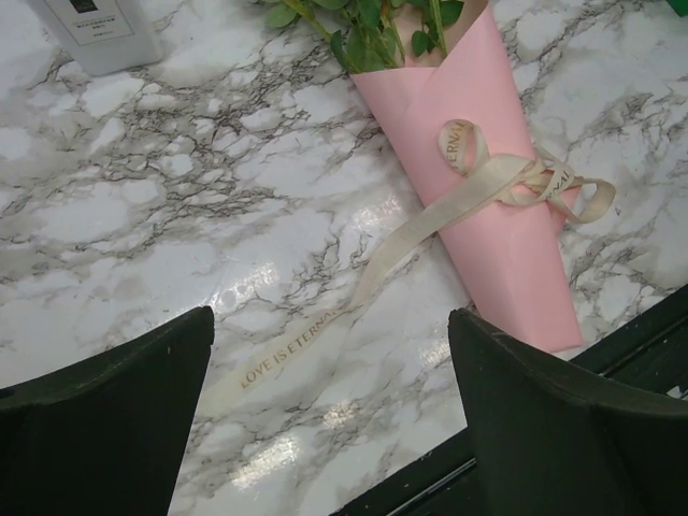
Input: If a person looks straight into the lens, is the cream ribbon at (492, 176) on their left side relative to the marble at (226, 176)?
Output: yes
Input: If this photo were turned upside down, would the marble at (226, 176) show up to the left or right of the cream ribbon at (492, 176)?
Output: right
